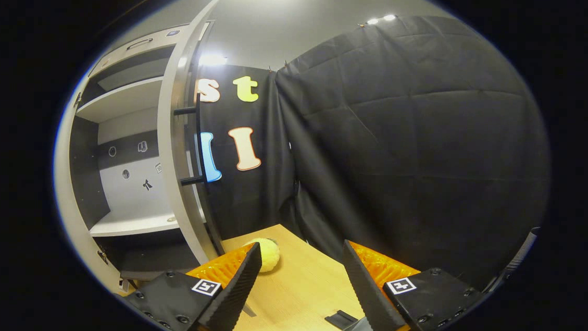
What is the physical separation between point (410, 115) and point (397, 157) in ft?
0.694

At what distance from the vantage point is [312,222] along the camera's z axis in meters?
1.074

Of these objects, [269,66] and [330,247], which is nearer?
[330,247]

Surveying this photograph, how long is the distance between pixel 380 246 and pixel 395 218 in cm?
22.3

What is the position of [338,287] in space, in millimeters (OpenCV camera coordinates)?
(157, 497, 425)

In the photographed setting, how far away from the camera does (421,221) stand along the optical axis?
521mm

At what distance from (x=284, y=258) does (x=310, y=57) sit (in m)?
1.346

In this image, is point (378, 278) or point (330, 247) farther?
point (330, 247)

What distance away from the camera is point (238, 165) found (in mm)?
958

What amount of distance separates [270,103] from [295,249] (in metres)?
1.119

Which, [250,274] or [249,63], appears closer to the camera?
[250,274]

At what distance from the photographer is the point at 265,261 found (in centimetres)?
51.4

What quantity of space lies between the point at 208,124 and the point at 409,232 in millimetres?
1244

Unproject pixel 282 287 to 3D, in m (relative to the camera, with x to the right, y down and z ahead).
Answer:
(-0.052, 0.507, 0.449)

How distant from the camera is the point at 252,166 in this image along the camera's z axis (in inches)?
40.49

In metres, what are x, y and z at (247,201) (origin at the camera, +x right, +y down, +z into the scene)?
(-0.291, 0.255, 0.979)

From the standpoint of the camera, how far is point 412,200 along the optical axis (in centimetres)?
55.8

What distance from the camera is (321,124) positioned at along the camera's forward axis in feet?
2.982

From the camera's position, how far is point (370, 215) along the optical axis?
75.2cm

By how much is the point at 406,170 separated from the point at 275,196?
83.2 centimetres

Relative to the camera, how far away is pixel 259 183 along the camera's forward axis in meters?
1.048

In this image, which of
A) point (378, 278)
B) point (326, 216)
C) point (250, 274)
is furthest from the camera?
point (326, 216)

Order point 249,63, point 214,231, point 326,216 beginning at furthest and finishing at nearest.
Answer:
point 249,63 > point 326,216 > point 214,231
